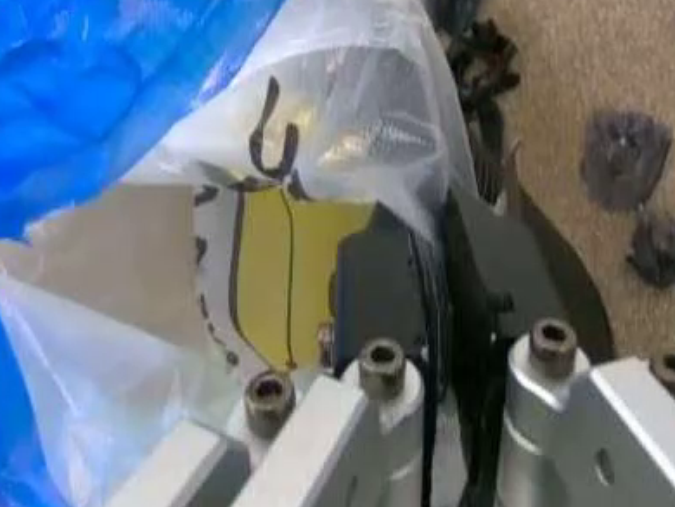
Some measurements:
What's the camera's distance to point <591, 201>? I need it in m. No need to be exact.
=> 0.42 m.
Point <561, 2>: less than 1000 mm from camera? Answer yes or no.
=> Yes.
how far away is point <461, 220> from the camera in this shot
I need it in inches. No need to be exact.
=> 5 in.
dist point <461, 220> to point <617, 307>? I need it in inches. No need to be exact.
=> 13 in.
